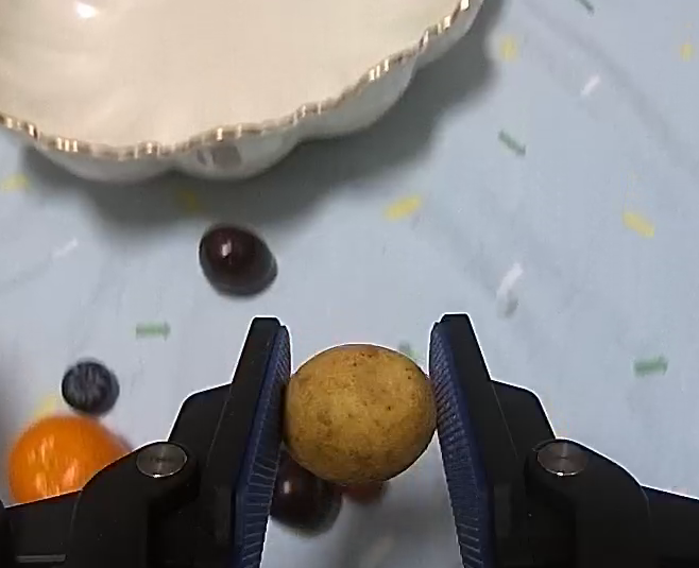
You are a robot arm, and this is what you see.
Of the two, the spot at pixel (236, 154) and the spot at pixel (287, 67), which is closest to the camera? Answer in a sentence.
Pretty sure it's the spot at pixel (236, 154).
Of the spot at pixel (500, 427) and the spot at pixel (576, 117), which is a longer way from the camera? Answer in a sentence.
The spot at pixel (576, 117) is deeper.
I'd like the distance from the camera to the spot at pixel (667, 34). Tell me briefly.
Approximately 29.5 centimeters.
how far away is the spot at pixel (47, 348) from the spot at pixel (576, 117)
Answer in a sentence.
I get 25.3 centimeters.
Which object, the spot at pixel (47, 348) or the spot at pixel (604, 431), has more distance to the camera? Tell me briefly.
Farther: the spot at pixel (47, 348)
